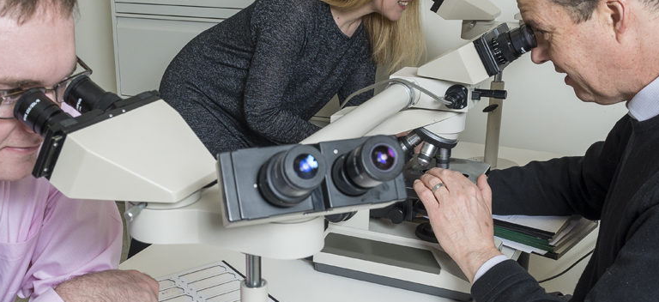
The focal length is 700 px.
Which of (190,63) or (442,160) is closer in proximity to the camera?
(442,160)

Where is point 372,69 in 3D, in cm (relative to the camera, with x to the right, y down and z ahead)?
(15, -27, 238)

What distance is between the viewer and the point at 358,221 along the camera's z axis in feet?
4.85

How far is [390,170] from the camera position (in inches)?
27.3

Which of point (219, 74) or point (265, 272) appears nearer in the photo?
point (265, 272)

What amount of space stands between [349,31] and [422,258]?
105 centimetres

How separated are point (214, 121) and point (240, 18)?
328 millimetres

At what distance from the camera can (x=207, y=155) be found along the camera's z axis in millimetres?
788

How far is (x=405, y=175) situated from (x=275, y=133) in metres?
0.63

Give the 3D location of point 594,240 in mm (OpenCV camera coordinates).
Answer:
(679, 231, 1824)

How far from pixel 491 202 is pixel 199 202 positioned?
79 centimetres

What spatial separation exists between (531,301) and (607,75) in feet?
1.34

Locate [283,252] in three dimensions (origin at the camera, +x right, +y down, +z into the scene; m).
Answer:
(-0.05, 0.11, 0.74)

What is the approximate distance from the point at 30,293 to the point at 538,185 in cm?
107

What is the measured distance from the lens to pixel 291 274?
137cm

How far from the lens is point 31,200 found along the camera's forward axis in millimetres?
1161

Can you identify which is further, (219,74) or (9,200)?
(219,74)

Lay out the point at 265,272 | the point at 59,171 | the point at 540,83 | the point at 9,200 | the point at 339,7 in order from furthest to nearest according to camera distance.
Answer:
the point at 540,83 → the point at 339,7 → the point at 265,272 → the point at 9,200 → the point at 59,171

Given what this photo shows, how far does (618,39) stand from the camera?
1159 mm

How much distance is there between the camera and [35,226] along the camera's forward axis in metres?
1.17

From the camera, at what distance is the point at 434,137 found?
144cm

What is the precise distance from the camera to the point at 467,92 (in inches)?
56.8

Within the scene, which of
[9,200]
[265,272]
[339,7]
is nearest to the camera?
[9,200]
